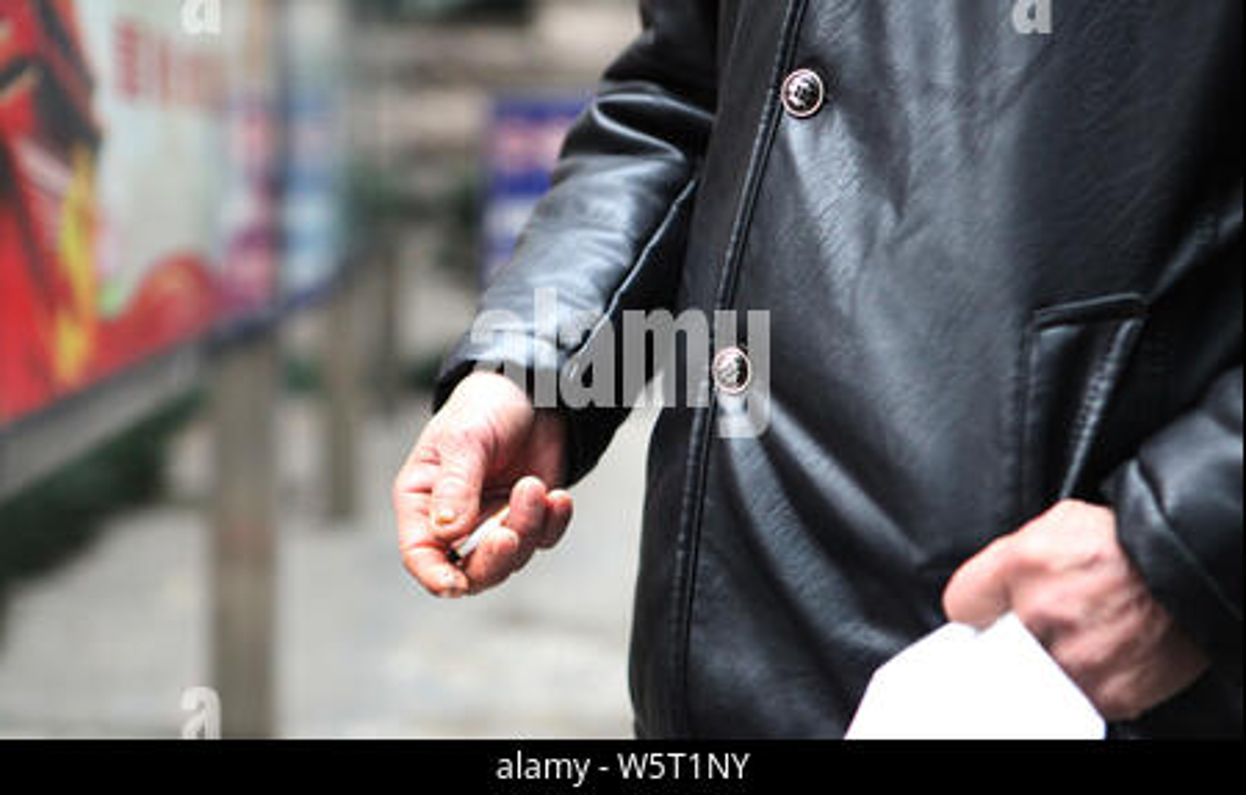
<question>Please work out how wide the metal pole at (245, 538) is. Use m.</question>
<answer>0.09 m.</answer>
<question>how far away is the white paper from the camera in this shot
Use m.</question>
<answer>1.34 m.</answer>
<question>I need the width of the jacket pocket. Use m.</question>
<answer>0.05 m.</answer>
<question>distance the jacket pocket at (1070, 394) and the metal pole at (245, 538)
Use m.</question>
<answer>2.44 m.</answer>
